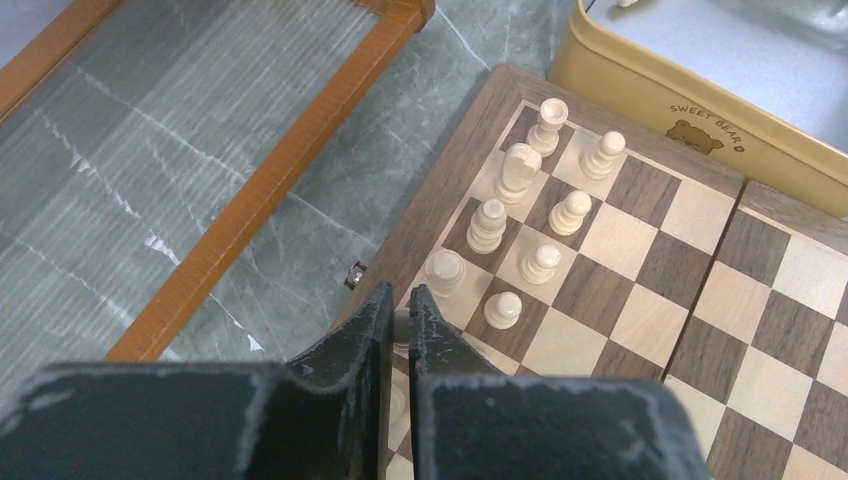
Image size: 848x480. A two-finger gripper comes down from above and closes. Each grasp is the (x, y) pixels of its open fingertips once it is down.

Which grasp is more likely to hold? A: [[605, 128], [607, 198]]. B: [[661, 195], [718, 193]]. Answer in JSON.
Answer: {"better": "A", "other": "misses"}

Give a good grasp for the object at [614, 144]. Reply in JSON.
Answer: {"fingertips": [[597, 196], [598, 129]]}

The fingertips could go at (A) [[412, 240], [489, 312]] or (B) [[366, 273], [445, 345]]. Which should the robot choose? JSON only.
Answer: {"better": "A", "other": "slips"}

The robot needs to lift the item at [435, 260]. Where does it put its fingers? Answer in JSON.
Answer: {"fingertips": [[404, 275], [486, 283]]}

